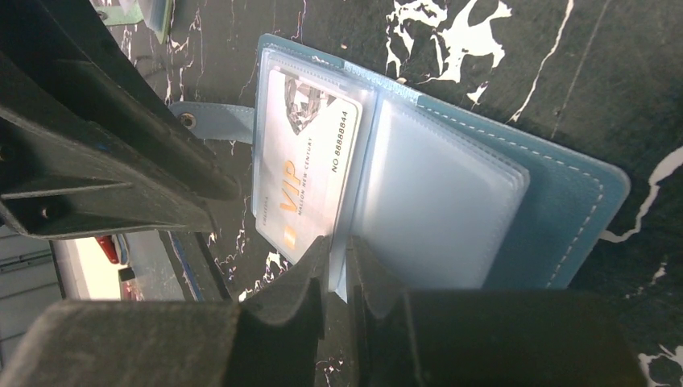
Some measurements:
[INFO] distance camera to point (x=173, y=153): 15.7 cm.
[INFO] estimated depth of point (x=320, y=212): 15.1 cm.
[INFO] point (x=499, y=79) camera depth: 9.5 cm.
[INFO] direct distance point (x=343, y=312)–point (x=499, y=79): 12.9 cm.
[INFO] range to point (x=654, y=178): 7.5 cm.
